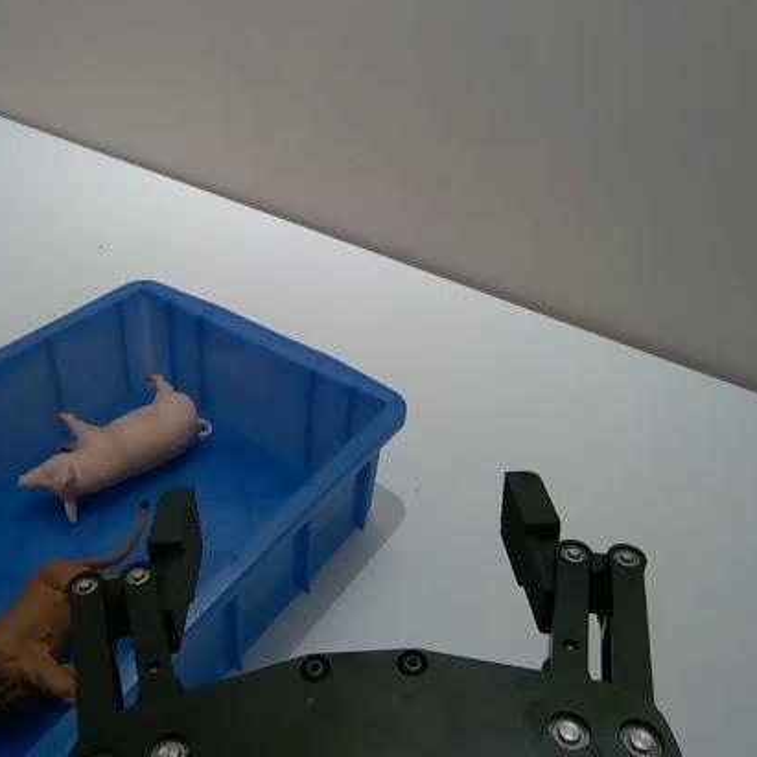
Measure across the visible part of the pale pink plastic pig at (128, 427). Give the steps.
Real span ≈ 8.5 cm
Opposite edges: (38, 487), (181, 394)
Span in pixels = sqrt((181 - 38)^2 + (487 - 394)^2) = 171 px
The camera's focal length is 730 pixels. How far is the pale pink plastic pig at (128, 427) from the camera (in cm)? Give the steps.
Depth = focal length * real span / span in pixels = 730 * 8.5 / 171 = 36.3 cm
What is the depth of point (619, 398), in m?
0.47
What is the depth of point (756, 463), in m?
0.42
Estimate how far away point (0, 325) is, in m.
0.50
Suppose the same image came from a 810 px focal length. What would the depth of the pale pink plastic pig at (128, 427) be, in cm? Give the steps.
Depth = focal length * real span / span in pixels = 810 * 8.5 / 171 = 40.3 cm
